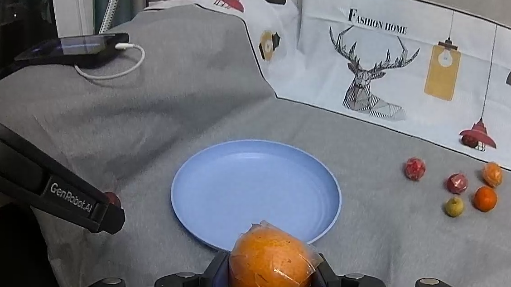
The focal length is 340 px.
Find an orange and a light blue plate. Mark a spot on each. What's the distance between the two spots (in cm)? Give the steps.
Orange: at (484, 199), depth ≈ 41.8 cm
Light blue plate: at (232, 185), depth ≈ 42.6 cm
Offset across the image ≈ 35.5 cm
Depth offset = 42.6 - 41.8 = 0.8 cm
Total distance = sqrt(offset across the image^2 + depth offset^2) = sqrt(35.5^2 + 0.8^2) = 35.5 cm
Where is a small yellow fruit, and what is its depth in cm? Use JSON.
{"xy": [454, 206], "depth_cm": 40.9}
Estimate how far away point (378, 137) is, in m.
0.56
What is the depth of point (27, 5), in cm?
134.7
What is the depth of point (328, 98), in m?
0.64
